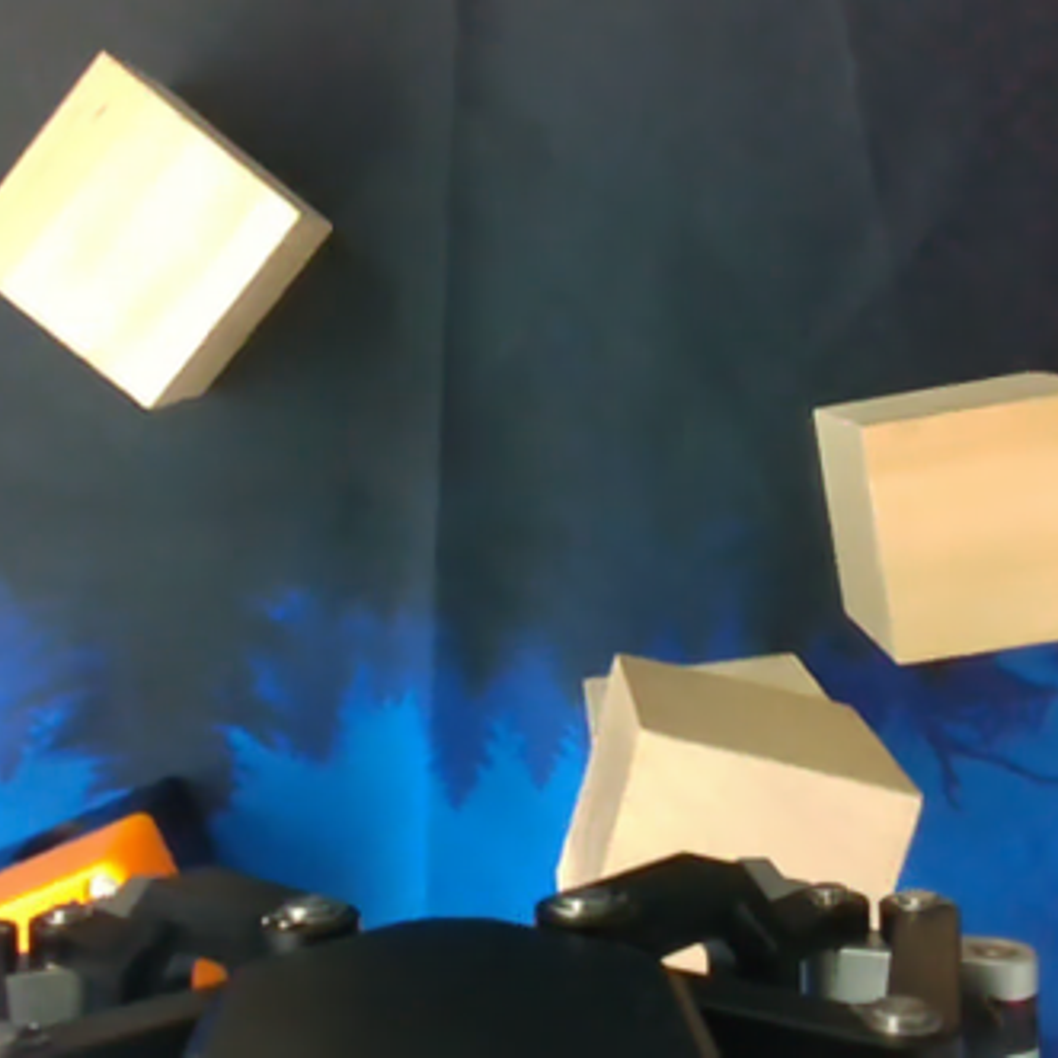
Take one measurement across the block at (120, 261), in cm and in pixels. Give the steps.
Real size ≈ 6.1 cm
Opposite edges: (61, 339), (218, 137)
Apparent size = sqrt((218 - 61)^2 + (339 - 137)^2) = 256 px
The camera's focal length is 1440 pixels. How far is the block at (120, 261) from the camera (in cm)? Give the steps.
Distance from the camera = focal length * real size / apparent size = 1440 * 6.1 / 256 = 34.3 cm
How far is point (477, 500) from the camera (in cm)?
40.6
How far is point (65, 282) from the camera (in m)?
0.344
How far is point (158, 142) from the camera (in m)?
0.339
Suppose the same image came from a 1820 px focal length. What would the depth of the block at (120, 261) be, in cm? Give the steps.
Distance from the camera = focal length * real size / apparent size = 1820 * 6.1 / 256 = 43.4 cm
